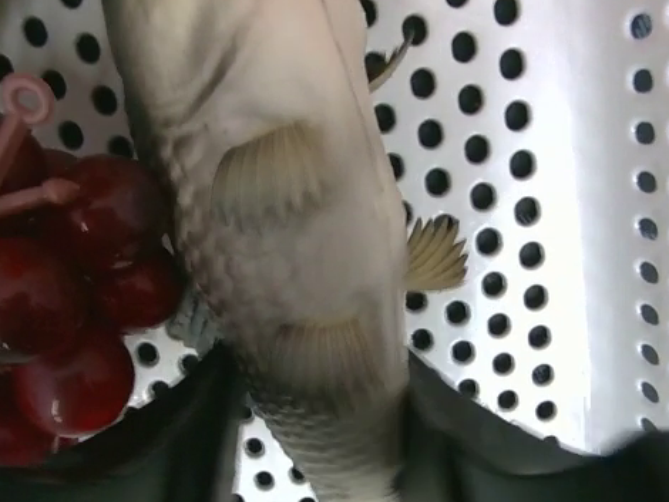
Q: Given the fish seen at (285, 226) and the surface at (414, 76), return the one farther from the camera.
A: The surface at (414, 76).
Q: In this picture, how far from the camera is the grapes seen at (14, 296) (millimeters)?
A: 87 mm.
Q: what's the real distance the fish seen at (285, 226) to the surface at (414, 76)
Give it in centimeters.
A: 5.9 cm.
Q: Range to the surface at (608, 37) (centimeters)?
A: 13.4 cm.
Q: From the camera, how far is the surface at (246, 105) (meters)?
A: 0.098 m.
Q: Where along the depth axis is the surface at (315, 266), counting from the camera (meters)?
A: 0.105 m.
